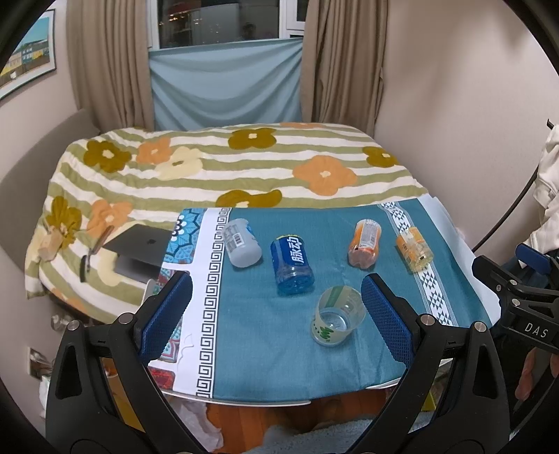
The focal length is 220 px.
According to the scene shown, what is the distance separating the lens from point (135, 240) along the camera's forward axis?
584mm

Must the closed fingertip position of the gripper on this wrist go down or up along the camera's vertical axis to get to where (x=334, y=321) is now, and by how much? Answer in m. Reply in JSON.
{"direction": "down", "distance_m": 0.131}

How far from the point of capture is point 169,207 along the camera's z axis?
78.1 centimetres

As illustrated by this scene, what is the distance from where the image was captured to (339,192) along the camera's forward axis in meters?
0.857

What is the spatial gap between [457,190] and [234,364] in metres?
1.111

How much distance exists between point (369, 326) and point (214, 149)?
40.25 inches

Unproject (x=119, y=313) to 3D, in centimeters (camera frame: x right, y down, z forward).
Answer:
(-54.0, 33.7, 52.8)

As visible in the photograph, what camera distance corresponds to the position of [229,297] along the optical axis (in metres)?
0.355

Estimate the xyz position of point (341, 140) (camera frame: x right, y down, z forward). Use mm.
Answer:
(367, -432, 1172)

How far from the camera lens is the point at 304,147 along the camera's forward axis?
42.54 inches

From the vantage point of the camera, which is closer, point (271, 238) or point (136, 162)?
point (271, 238)

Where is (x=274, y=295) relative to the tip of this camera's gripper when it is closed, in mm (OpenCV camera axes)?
(-7, 108, 230)

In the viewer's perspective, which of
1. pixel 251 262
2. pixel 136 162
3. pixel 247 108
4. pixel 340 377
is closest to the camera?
pixel 340 377

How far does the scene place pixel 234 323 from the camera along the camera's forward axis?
12.62 inches

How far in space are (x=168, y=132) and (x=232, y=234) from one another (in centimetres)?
113.4

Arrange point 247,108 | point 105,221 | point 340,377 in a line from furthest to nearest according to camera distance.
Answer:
point 247,108 → point 105,221 → point 340,377

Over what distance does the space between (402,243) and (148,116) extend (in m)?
1.681

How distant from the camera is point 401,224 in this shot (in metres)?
0.484

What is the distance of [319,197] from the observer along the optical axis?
0.833 m

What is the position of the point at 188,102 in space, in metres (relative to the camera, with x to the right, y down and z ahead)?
(-0.654, -0.818, 1.330)

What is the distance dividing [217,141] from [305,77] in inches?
29.61

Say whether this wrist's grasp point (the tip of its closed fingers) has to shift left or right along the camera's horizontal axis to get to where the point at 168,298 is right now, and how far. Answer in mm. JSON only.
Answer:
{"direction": "left", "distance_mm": 48}

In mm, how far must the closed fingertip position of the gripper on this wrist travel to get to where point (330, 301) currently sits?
191

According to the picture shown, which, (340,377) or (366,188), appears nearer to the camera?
(340,377)

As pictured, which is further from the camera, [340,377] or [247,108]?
[247,108]

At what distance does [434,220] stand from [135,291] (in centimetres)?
91.7

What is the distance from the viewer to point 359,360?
0.883 ft
